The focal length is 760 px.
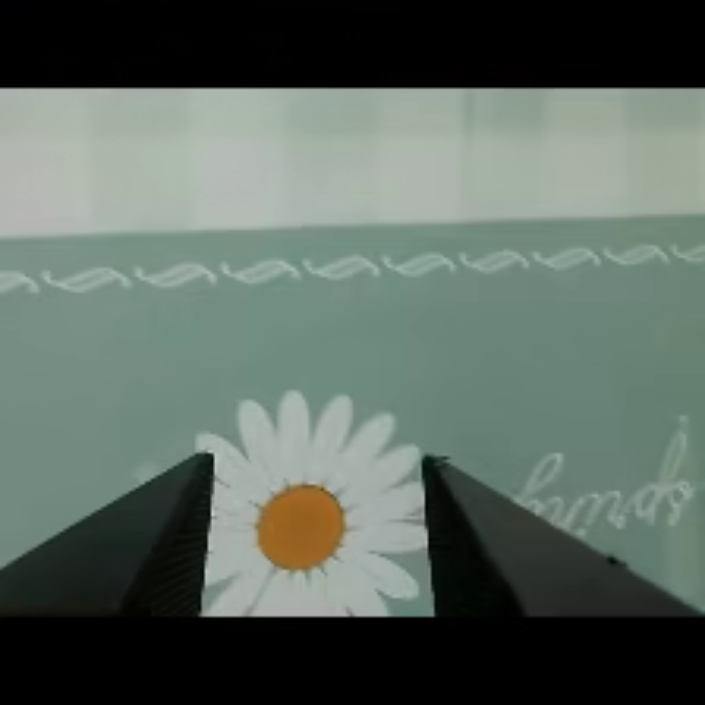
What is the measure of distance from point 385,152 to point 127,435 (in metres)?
0.160

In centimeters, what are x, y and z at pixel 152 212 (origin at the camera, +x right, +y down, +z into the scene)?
(-7.1, -6.1, 30.4)

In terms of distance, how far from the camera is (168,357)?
1.009 feet

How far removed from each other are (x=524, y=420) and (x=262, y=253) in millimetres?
138

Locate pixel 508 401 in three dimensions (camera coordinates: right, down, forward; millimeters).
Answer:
(81, 16, 339)

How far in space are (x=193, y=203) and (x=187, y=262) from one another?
24mm

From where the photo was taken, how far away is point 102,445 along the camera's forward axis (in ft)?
0.996

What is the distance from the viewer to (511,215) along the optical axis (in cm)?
33.5

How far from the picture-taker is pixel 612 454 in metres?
0.351

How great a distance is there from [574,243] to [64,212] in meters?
0.220

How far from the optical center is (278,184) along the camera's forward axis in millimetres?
314

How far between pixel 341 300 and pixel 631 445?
0.504ft

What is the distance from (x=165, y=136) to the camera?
304 mm

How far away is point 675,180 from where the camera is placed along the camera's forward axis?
1.148 feet

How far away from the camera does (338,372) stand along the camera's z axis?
1.058ft

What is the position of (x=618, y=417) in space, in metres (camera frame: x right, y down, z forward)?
(0.135, 0.024, 0.351)

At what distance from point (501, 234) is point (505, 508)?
25.7 cm

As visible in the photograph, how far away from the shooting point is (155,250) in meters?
0.305
